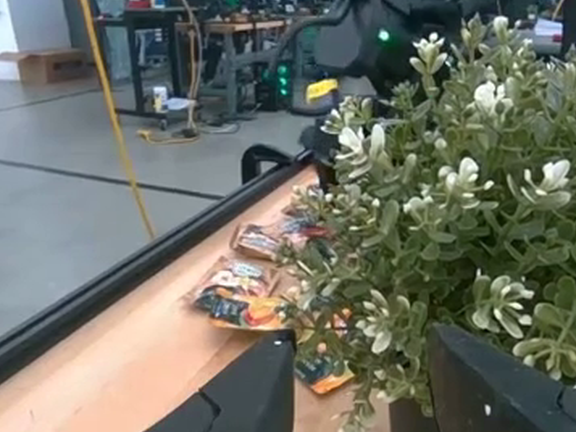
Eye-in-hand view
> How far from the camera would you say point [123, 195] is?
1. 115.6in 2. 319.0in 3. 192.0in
1. 115.6in
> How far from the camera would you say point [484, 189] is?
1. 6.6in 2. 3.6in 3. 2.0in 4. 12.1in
1. 6.6in
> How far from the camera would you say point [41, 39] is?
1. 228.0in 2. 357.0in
1. 228.0in
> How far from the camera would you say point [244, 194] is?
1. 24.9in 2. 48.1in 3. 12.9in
1. 24.9in
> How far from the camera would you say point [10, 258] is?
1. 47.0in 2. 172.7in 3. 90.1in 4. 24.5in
3. 90.1in
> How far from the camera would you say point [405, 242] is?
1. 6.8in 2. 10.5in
1. 6.8in
